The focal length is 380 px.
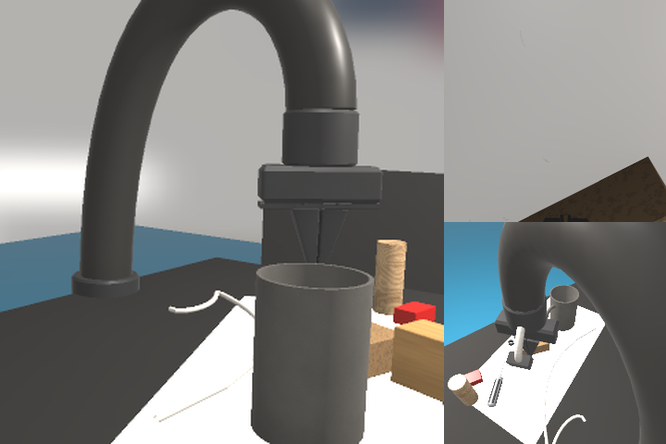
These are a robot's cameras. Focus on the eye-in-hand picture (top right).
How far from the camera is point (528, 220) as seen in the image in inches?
6.59

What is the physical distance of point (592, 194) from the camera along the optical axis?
159mm

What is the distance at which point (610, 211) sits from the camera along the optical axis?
146mm

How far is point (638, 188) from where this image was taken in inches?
5.83

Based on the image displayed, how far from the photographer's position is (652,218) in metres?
0.134

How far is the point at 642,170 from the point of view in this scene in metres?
0.154

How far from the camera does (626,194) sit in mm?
149

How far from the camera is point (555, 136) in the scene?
153 millimetres

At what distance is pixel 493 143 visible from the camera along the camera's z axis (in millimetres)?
153
